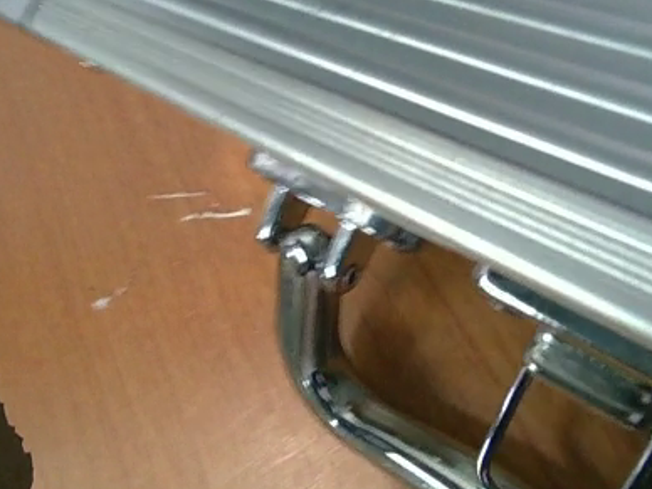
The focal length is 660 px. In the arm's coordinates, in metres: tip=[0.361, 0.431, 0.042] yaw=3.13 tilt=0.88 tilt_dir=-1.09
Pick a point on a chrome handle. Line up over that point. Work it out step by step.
Chrome handle: pixel (439, 467)
Going straight down, the gripper lands at: (392, 425)
Error right in the picture ≈ 0.008 m
Error up in the picture ≈ -0.007 m
Picture right, in the arm's axes = (cos(yaw), sin(yaw)) = (cos(3.13), sin(3.13)) = (-1.000, 0.012)
Picture up, in the arm's axes = (-sin(yaw), cos(yaw)) = (-0.012, -1.000)
Move = error right × picture right + error up × picture up = 0.008 × (-1.000, 0.012) + (-0.007) × (-0.012, -1.000) = (-0.008, 0.007) m
Goal = tip + move = (0.361, 0.431) + (-0.008, 0.007) = (0.353, 0.438) m
Distance to move = √((-0.008)² + 0.007²) = 0.011 m
Lined up before the move (within 0.02 m)? 0.011 < 0.02, so yes
